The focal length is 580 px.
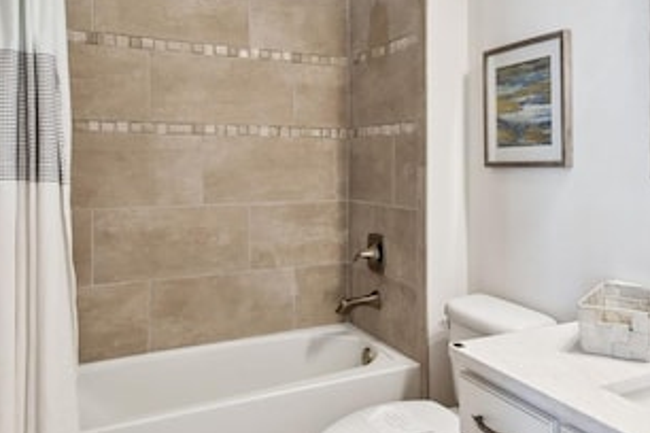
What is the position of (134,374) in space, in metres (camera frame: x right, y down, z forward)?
(-0.71, 0.60, 2.49)

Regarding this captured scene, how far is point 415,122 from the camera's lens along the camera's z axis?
217 cm

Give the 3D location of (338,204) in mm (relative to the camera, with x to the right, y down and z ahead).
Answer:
(85, -66, 2787)

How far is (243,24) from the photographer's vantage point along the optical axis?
8.36ft

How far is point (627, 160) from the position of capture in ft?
4.68

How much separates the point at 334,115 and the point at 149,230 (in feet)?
3.08

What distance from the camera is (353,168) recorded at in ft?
8.92

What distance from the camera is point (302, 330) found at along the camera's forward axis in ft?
9.10

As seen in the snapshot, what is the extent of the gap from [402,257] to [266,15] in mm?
1236

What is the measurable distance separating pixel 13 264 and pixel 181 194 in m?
0.81

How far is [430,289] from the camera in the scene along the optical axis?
2159mm

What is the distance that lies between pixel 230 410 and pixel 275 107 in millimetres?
1274

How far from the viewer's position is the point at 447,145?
2.13 m

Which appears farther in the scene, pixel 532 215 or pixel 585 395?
pixel 532 215

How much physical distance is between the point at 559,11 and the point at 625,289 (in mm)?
851

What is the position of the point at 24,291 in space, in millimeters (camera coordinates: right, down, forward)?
(-833, 199, 1850)

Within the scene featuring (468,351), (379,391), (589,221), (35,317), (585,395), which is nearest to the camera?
(585,395)

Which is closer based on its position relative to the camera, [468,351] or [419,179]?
[468,351]

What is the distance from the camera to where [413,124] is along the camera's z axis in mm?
2186

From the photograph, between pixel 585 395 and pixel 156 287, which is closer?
pixel 585 395

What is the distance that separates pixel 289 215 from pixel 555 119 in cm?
139

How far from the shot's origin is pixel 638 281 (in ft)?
4.66

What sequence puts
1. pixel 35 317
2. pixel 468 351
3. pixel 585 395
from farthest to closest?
pixel 35 317 > pixel 468 351 > pixel 585 395
